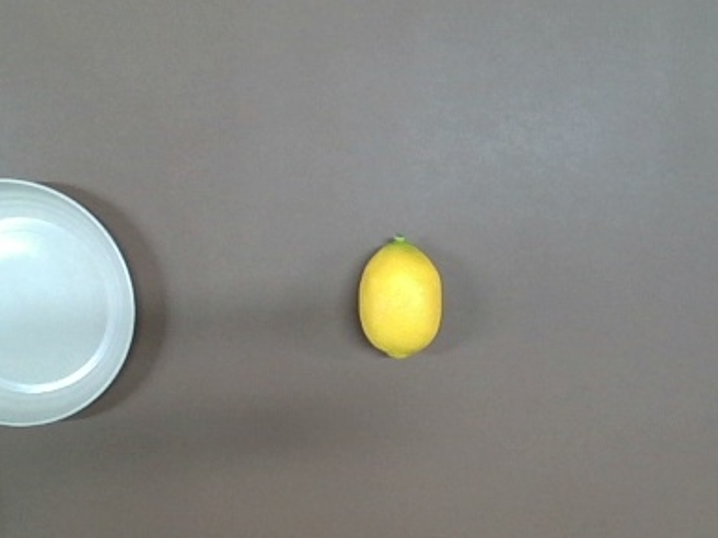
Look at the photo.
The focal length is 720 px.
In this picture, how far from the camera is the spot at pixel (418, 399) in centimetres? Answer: 58.8
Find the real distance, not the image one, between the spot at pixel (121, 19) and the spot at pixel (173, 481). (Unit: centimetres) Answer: 37.5
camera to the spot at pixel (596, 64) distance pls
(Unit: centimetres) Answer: 56.0
